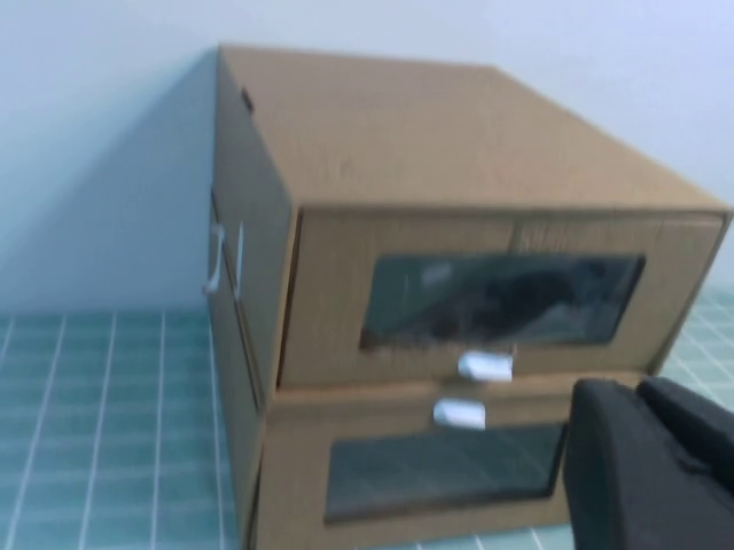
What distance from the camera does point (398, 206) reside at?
364mm

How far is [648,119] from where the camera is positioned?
746 mm

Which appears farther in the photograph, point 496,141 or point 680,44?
point 680,44

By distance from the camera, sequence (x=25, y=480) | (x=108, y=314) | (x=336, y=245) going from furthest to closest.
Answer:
(x=108, y=314), (x=25, y=480), (x=336, y=245)

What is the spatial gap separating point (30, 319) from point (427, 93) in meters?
0.431

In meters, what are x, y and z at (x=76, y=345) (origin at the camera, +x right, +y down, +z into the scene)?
(-0.271, 0.059, 0.649)

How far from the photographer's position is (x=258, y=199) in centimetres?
42.4

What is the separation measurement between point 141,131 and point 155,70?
0.180 ft

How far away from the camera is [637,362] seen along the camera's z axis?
482mm

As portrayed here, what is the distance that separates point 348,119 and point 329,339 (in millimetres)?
167

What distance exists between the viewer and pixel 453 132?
480mm

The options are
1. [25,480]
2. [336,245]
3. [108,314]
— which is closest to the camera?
[336,245]

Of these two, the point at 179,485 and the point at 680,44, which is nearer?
the point at 179,485

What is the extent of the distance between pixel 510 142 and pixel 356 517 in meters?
0.277

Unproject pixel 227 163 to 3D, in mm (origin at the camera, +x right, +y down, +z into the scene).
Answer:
(-111, -93, 549)

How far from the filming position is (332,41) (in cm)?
62.1

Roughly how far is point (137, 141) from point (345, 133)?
0.256 metres

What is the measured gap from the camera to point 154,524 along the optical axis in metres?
0.486

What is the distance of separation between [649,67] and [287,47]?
370mm

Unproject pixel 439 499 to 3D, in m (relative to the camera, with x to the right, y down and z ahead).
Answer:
(0.050, 0.155, 0.501)

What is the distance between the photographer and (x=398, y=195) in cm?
37.1

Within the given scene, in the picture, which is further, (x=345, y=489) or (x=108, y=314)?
(x=108, y=314)

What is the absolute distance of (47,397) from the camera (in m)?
0.586
